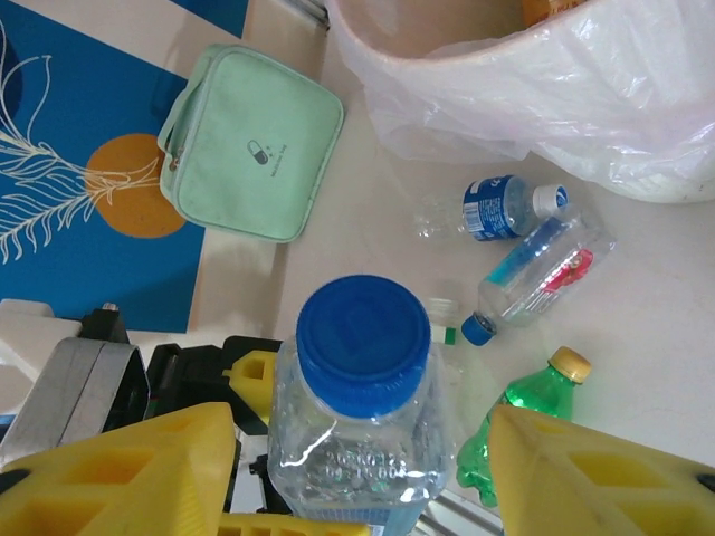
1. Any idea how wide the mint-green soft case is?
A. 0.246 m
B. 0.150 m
A
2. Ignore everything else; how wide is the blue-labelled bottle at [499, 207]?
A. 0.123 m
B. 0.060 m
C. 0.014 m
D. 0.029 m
B
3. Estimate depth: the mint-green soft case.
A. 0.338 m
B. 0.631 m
B
